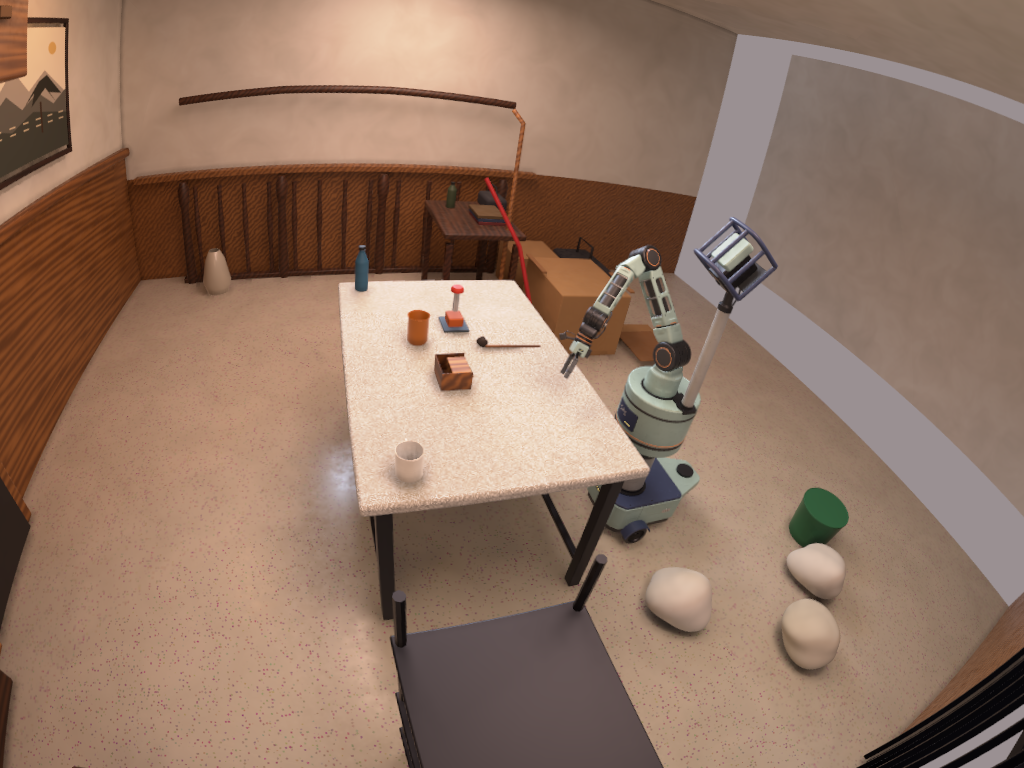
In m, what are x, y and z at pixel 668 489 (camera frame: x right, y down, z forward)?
(0.798, 0.538, 2.481)

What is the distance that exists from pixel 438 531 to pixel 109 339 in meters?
3.08

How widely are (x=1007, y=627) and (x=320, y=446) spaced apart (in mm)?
4078

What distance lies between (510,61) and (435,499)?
4039 mm

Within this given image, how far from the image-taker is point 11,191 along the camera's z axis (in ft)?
5.58

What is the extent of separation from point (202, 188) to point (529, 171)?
10.041 feet

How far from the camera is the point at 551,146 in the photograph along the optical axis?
4.54m

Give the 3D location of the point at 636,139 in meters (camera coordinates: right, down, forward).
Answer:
(1.281, -2.515, 4.731)

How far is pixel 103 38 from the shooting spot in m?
2.34

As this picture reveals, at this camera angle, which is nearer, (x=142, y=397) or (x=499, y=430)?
(x=499, y=430)

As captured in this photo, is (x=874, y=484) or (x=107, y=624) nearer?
(x=107, y=624)

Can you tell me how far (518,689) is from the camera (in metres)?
0.84

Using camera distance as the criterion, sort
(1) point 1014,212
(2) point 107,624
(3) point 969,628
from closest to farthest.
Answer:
(2) point 107,624
(3) point 969,628
(1) point 1014,212

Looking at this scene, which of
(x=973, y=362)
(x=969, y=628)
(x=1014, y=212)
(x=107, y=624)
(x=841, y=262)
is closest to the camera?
(x=107, y=624)

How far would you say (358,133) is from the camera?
3.92m

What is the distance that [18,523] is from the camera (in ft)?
5.21

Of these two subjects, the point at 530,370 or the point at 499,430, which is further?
the point at 530,370

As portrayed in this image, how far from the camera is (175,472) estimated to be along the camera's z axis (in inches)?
90.36

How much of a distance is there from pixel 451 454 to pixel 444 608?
81.4cm

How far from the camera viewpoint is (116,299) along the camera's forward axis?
11.010ft

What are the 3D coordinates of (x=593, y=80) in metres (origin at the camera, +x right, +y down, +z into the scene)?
(0.777, -2.892, 4.230)

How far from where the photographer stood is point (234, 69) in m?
3.20

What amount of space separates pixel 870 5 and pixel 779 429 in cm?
303.1
